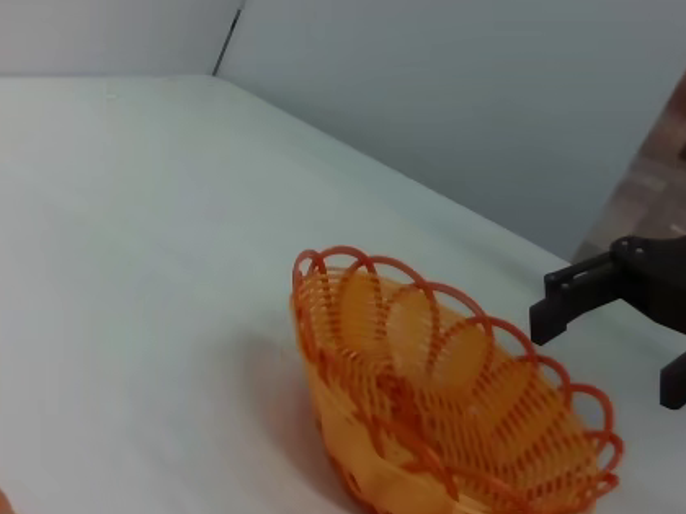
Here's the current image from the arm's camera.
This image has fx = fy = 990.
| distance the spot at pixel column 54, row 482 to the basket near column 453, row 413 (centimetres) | 19.9 |
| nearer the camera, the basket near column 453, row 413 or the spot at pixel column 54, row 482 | spot at pixel column 54, row 482 |
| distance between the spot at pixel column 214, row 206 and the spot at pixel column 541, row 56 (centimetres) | 35.6 |
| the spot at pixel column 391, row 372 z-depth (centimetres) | 45.1 |
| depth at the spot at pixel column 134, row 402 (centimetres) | 35.8 |
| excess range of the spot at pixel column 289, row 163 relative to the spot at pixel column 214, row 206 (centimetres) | 15.3 |
